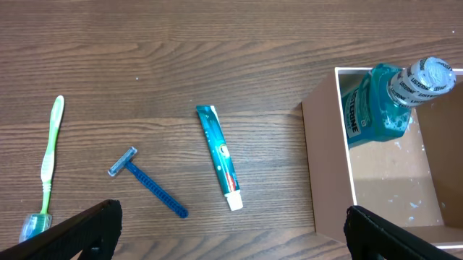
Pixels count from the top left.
Keeping the camera still, which direction would the blue razor at (156, 189) have to move to be centred left-to-right in the image? Answer left or right.
right
Looking at this shot, are the fingertips on the right side of the toothpaste tube at (219, 156)?
yes
right or left: where does the blue razor at (156, 189) have to go to get to the green toothbrush at (47, 170)?
left
